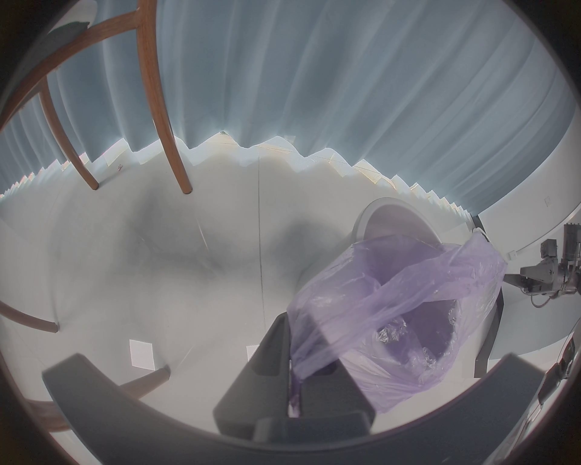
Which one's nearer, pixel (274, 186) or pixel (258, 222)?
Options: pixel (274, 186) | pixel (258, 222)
pixel (258, 222)
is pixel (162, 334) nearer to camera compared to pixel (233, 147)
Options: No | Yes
Yes
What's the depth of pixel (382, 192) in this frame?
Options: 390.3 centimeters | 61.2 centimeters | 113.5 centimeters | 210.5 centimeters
61.2 centimeters
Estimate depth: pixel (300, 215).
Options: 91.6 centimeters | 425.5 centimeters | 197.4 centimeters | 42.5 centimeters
42.5 centimeters
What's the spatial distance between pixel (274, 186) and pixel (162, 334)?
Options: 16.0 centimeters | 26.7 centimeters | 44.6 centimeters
44.6 centimeters
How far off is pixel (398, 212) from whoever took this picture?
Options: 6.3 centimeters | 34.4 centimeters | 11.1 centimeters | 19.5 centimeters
19.5 centimeters
